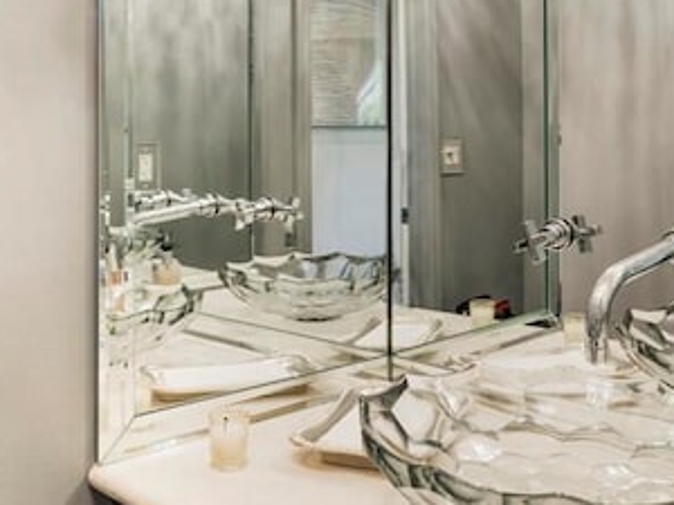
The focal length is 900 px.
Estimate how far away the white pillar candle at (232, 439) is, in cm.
124.0
